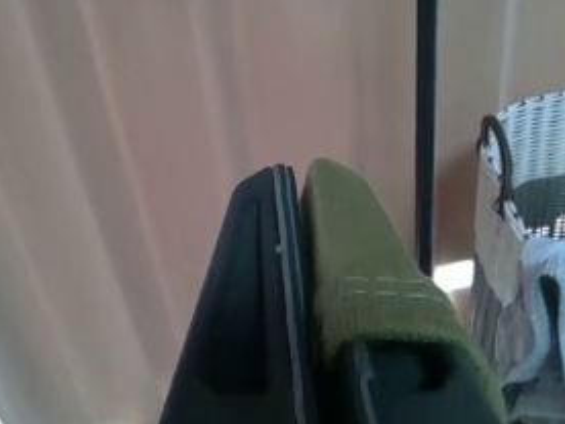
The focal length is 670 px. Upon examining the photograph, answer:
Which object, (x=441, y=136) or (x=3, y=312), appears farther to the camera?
(x=441, y=136)

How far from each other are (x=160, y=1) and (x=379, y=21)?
0.322 meters

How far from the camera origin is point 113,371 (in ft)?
2.893

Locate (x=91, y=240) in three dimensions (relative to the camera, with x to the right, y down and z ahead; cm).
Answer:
(-22.7, 3.4, 77.8)

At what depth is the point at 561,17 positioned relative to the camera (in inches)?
43.91

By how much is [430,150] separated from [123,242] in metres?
0.379

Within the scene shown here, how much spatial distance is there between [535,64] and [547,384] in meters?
0.666

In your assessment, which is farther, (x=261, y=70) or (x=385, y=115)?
(x=385, y=115)

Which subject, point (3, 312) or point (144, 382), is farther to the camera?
point (144, 382)

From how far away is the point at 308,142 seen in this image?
904 mm

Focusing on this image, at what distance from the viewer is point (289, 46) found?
824 millimetres

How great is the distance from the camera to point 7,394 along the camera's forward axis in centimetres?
80.2

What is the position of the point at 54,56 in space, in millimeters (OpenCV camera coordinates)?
(-231, -158, 663)

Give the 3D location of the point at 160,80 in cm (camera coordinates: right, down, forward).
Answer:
(-13.6, -14.7, 73.8)

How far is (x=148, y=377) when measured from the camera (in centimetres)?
92.4

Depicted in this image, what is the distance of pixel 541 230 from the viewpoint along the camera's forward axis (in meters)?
1.080

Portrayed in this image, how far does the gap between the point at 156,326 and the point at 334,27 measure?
1.508 ft

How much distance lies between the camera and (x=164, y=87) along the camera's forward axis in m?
0.744

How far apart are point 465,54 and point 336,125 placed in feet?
0.836

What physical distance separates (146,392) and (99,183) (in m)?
0.339

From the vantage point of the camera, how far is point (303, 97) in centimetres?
86.8
